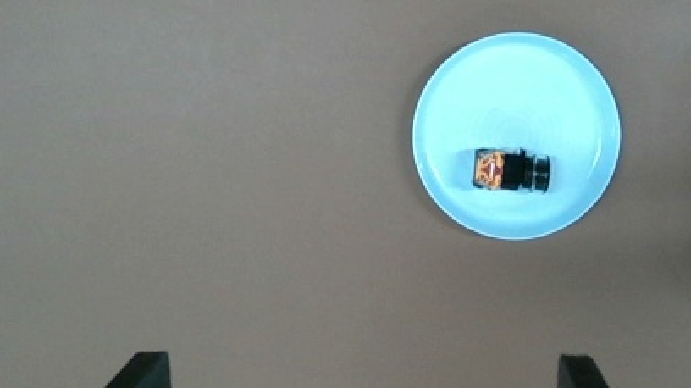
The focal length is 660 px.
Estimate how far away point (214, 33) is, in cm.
60.1
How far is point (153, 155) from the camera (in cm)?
60.9
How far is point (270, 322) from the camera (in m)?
0.618
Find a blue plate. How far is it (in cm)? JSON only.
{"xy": [510, 92], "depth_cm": 59.7}
